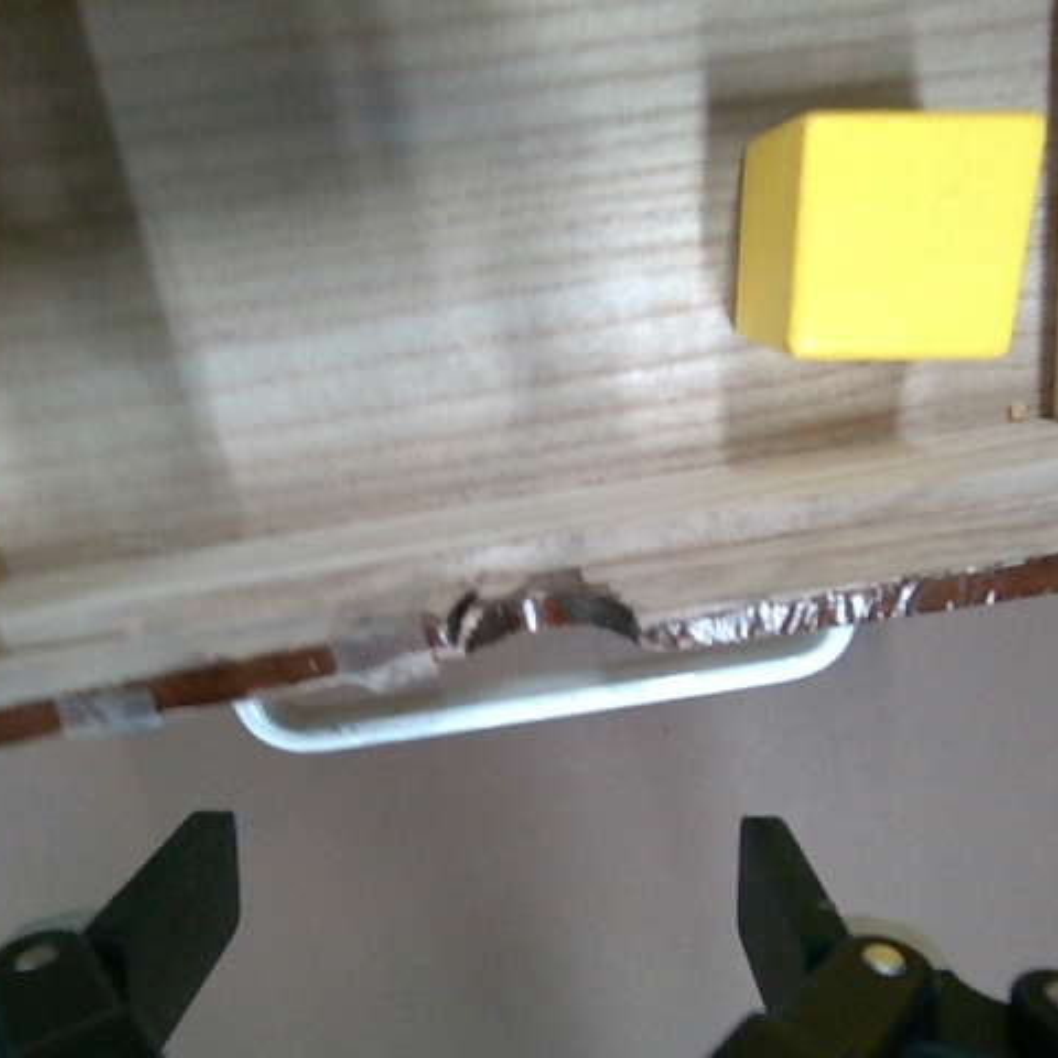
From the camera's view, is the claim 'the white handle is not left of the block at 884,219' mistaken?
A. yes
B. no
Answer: A. yes
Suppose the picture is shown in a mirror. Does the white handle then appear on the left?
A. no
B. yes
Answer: A. no
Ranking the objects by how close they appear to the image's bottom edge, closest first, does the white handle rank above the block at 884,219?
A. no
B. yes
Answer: B. yes
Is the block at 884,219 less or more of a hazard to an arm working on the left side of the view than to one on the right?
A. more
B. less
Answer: B. less
